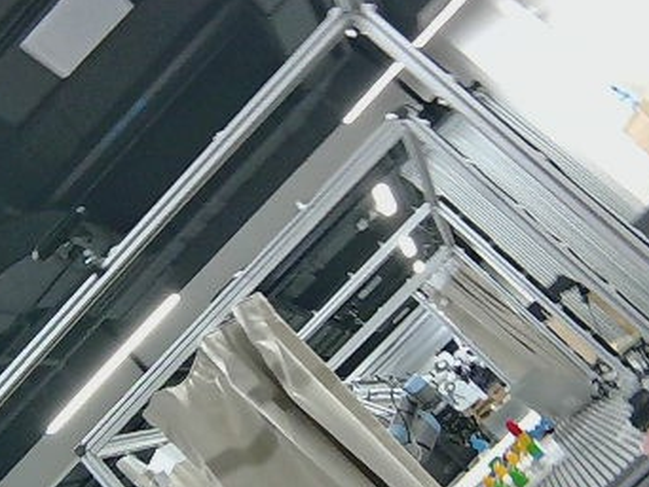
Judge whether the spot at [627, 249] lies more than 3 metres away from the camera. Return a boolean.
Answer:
false
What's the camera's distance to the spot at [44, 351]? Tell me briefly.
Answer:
Around 1.60 metres.
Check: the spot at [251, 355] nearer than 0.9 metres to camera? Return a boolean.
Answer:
false
